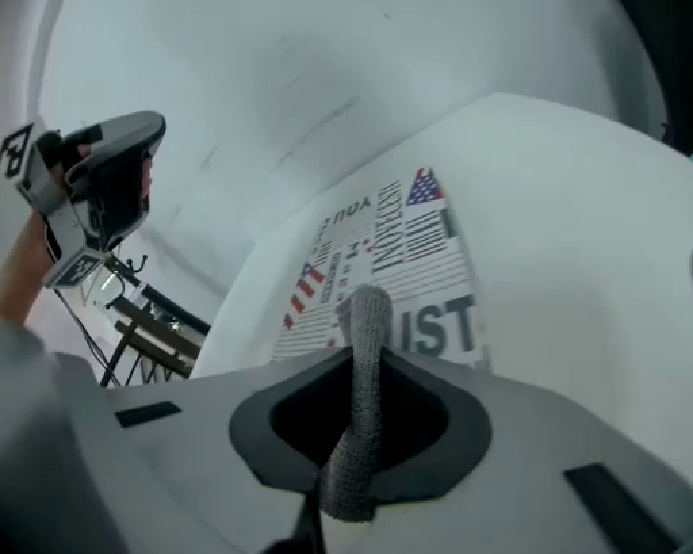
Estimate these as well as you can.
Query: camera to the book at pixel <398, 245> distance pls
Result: 16.0 cm
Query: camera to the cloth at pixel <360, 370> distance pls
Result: 9.8 cm
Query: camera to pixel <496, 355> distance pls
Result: 9.2 cm
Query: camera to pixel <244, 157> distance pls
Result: 45.6 cm
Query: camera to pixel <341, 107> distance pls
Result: 35.3 cm
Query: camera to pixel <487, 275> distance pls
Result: 11.9 cm
